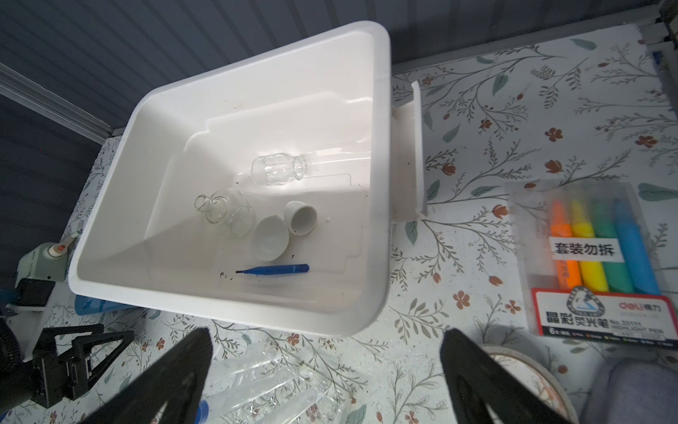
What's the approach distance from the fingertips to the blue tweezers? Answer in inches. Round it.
8
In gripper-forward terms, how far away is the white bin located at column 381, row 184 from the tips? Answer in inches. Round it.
3
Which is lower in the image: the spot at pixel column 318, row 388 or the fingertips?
the spot at pixel column 318, row 388
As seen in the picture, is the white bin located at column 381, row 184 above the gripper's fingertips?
yes
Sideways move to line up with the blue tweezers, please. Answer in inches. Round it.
left 3
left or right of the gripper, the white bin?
right
